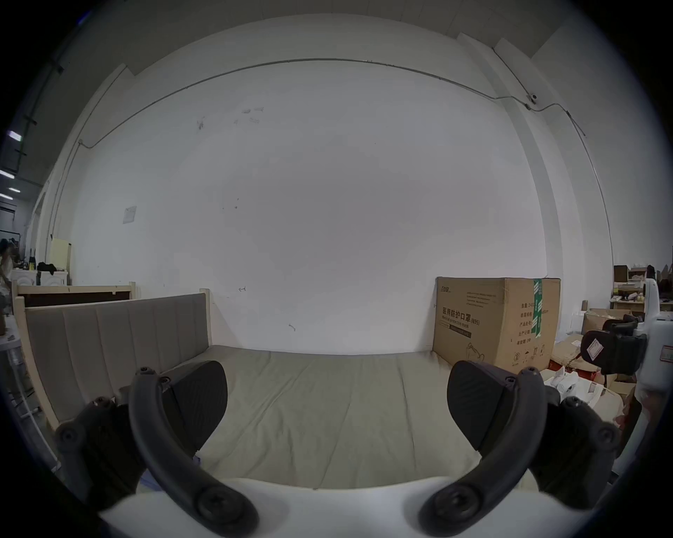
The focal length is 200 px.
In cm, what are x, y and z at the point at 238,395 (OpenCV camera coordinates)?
(-38.4, 49.4, 61.8)

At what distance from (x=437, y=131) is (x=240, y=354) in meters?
2.194

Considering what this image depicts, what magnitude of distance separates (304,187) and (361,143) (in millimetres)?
533

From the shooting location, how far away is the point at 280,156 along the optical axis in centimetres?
122.1

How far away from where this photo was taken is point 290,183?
121.5 cm

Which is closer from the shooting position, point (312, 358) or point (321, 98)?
point (312, 358)

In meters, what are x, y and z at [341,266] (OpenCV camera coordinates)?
(0.029, -0.020, 1.204)

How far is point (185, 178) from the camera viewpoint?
1.201 metres

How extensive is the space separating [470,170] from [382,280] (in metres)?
1.183

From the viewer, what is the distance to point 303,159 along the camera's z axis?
122.3 centimetres

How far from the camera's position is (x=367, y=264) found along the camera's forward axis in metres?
1.208

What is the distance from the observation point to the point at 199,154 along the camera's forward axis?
47.68 inches

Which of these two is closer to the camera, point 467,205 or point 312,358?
point 312,358

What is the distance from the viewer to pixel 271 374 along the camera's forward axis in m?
0.837

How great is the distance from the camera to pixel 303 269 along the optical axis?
1.198 m

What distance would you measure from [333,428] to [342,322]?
721 millimetres

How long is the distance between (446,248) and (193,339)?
1709 mm

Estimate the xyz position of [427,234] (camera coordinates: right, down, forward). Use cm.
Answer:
(60.1, -23.3, 122.2)

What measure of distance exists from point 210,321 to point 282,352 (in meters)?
0.550

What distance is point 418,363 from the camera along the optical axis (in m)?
0.983
